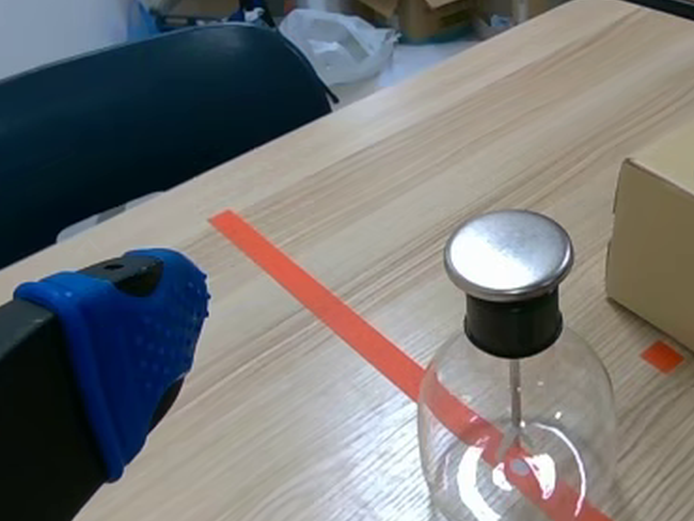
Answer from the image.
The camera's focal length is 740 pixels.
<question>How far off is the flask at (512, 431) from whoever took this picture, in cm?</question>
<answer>The depth is 30.7cm.</answer>
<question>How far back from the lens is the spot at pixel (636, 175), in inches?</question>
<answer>It's about 15.4in away.</answer>
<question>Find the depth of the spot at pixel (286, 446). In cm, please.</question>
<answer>Around 41.0cm.</answer>
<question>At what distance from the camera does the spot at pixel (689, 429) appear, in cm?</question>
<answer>Looks like 37.6cm.</answer>
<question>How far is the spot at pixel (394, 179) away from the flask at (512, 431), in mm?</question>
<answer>I get 314mm.</answer>
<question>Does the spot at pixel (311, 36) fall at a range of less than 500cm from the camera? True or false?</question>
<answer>true</answer>
